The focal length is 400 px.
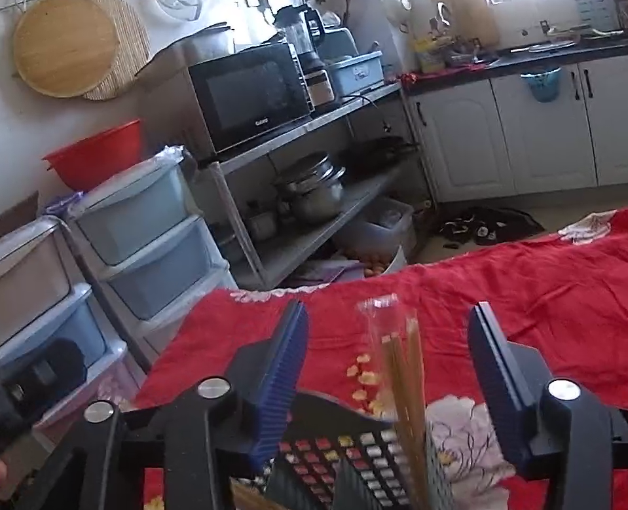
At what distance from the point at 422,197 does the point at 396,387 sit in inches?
74.02

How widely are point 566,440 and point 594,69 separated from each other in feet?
5.75

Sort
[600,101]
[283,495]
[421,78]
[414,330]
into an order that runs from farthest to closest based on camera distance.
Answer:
1. [421,78]
2. [600,101]
3. [283,495]
4. [414,330]

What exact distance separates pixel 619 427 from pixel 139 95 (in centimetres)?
140.9

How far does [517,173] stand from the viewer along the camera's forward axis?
1.68 meters

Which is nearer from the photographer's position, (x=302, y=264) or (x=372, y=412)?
(x=372, y=412)

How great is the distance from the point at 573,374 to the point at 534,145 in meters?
1.57

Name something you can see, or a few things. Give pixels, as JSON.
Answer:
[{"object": "clear sleeve", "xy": [402, 371]}]

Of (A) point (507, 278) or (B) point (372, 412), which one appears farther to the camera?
(A) point (507, 278)

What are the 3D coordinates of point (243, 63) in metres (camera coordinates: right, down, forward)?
(-0.224, -0.543, 1.066)

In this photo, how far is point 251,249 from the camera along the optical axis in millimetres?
1089

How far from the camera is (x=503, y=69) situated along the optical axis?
144.6 centimetres

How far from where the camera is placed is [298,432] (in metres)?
0.24

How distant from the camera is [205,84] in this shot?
0.99m

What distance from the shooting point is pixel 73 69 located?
96.9 cm

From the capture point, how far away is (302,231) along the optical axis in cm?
138.8

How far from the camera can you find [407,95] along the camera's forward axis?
178.0cm

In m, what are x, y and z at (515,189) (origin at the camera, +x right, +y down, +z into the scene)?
(0.957, -0.305, 1.736)
